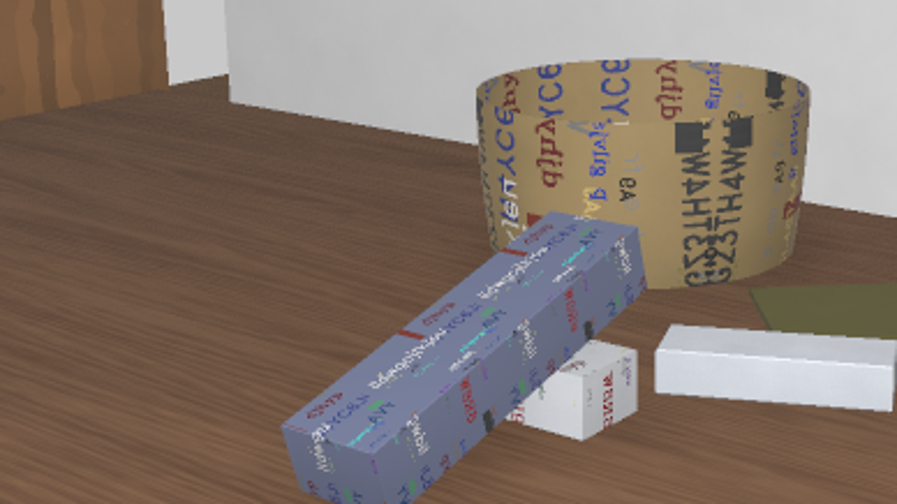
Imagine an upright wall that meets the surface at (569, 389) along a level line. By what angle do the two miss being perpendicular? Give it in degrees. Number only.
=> 90
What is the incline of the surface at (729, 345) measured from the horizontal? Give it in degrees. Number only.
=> 2
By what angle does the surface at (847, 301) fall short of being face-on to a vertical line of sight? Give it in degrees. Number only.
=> 0
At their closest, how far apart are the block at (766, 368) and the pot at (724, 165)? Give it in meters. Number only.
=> 0.115
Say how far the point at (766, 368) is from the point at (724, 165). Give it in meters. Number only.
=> 0.175
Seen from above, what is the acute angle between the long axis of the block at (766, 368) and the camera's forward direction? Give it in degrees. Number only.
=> 71
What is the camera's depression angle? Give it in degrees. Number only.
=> 17
